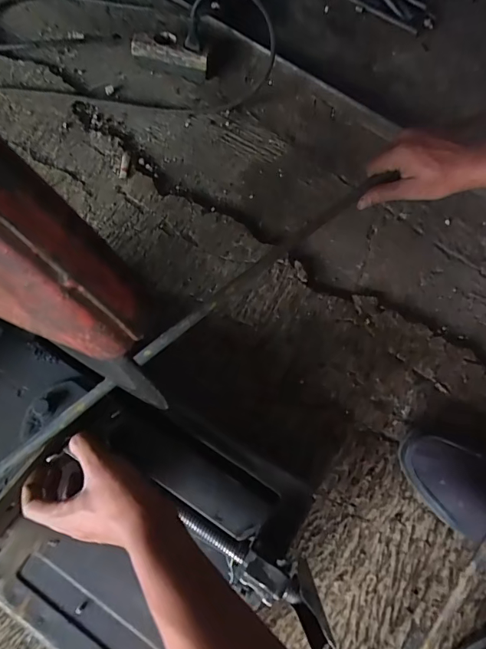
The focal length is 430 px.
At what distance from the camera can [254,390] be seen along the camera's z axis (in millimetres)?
563

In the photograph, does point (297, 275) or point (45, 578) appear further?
point (297, 275)

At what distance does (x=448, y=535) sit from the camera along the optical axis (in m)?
0.507

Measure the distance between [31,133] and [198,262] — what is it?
39.0 cm

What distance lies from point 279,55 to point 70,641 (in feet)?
3.135

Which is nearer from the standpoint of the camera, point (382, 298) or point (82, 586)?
point (82, 586)

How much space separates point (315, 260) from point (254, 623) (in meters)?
0.487

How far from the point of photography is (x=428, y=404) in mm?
564

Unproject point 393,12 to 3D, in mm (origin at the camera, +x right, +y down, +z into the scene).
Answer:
(364, -753, 1036)

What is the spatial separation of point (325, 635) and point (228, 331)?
0.353 metres

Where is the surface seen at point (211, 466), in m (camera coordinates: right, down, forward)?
(-0.033, 0.151, 0.457)

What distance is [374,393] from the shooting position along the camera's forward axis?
57.0 cm

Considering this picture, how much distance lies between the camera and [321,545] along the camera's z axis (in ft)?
1.637

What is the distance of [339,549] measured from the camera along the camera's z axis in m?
0.498

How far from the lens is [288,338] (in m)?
0.594

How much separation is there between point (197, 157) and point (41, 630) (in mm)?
668

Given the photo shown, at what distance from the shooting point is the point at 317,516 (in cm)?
51.1

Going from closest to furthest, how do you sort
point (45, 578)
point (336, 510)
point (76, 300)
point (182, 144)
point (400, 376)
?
1. point (76, 300)
2. point (45, 578)
3. point (336, 510)
4. point (400, 376)
5. point (182, 144)

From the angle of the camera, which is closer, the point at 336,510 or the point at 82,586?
the point at 82,586

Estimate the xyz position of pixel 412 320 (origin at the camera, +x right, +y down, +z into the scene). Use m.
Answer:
(0.243, -0.006, 0.616)

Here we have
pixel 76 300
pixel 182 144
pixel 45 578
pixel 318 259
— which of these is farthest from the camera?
pixel 182 144

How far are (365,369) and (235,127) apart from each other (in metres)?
0.490

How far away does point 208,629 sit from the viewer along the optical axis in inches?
10.24
